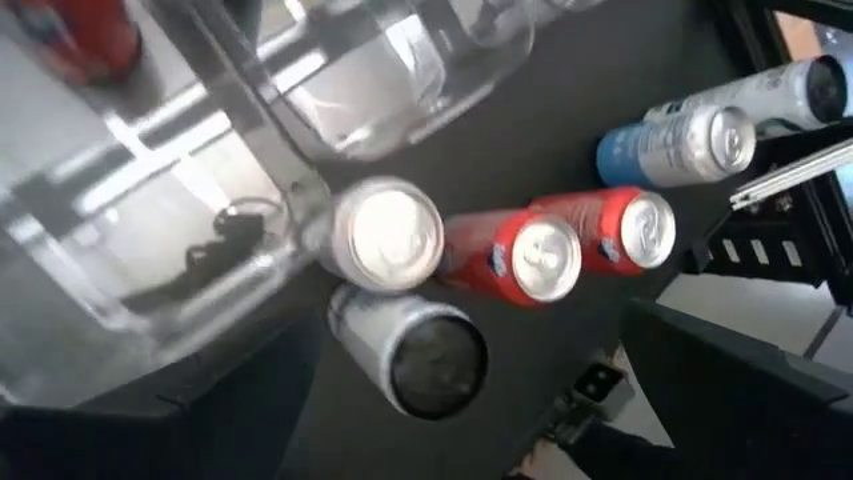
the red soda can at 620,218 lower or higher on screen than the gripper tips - higher
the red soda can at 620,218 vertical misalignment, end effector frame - 0.03 meters down
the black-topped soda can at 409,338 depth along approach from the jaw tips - 0.08 meters
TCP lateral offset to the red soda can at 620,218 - 0.12 meters right
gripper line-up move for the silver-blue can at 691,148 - 0.20 meters right, 0.01 meters up
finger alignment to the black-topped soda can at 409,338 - 0.02 meters left, 0.06 meters down
